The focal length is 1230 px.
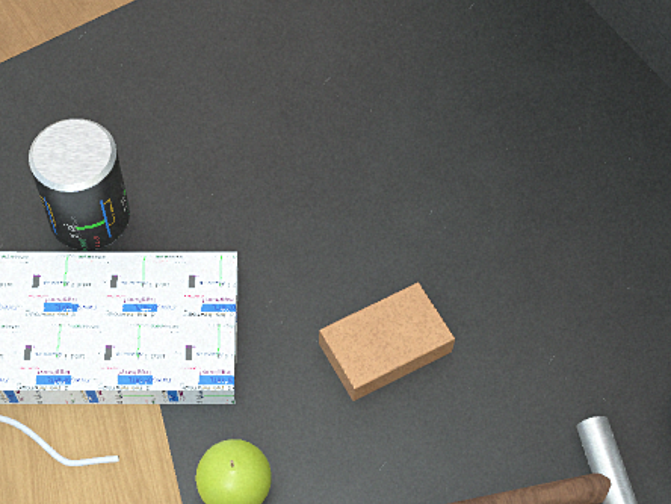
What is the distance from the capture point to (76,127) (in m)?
1.048

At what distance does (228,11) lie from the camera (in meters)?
1.256

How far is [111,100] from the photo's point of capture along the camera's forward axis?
1.197 metres

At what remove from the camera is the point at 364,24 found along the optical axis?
1.253 metres

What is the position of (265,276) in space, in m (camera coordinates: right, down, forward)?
(-0.064, 0.022, 1.109)

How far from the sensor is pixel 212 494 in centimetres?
96.2

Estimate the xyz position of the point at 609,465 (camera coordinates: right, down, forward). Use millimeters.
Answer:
(223, 173, 1005)

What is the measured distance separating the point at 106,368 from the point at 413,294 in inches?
10.65

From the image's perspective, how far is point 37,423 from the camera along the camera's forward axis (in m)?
1.033

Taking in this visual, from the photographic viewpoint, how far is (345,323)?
105.7cm

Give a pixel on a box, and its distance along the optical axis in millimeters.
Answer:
[386,341], 1050 millimeters

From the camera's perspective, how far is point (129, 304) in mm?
1053
